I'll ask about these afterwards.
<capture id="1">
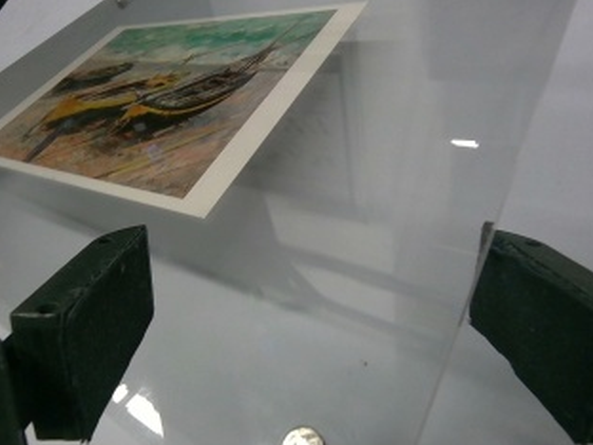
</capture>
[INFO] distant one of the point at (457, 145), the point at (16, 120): the point at (16, 120)
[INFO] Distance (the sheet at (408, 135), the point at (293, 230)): 6 cm
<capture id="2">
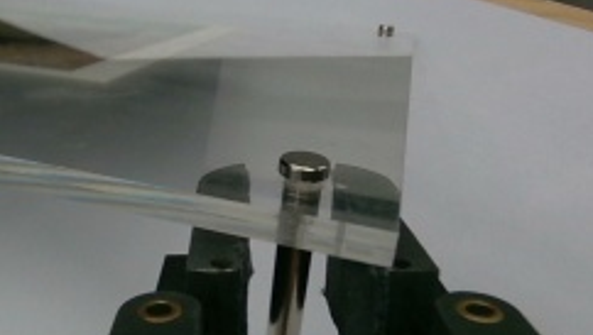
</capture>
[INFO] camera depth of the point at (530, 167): 23 cm
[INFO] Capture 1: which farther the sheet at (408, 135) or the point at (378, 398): the sheet at (408, 135)
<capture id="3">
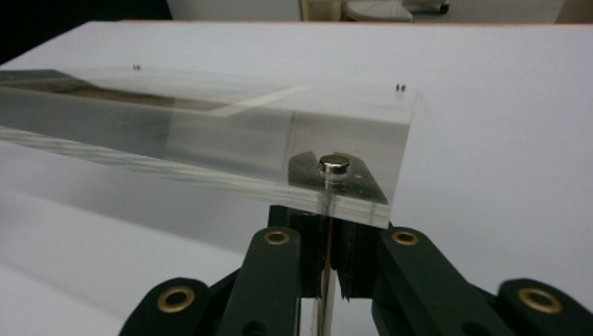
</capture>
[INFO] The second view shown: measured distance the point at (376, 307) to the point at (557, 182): 17 cm
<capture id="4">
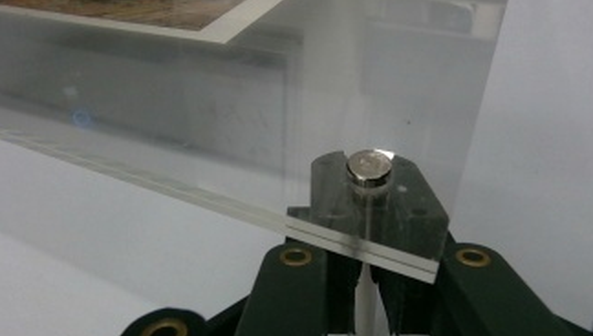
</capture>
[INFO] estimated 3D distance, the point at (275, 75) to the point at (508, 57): 10 cm
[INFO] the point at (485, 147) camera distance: 14 cm
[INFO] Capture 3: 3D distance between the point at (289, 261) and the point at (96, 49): 53 cm
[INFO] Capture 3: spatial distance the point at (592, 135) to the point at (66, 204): 38 cm
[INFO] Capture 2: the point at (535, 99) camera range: 26 cm
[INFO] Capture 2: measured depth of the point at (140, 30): 30 cm
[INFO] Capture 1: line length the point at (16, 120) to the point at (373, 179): 19 cm
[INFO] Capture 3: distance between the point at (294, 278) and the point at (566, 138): 25 cm
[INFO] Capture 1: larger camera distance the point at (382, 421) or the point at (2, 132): the point at (2, 132)
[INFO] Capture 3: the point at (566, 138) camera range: 21 cm
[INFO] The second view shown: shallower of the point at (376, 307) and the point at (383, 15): the point at (376, 307)
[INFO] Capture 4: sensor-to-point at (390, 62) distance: 17 cm
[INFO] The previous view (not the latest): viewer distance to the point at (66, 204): 23 cm
